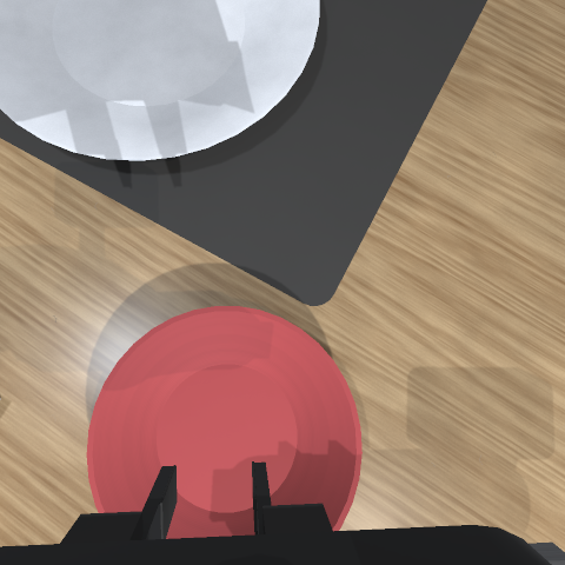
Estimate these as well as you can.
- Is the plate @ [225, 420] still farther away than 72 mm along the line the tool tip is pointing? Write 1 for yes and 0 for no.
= 1
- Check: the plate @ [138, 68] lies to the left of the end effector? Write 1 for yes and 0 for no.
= 1
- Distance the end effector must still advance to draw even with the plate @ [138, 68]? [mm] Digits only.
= 158
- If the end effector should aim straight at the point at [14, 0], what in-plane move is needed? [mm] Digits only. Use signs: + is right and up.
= [-150, 260]
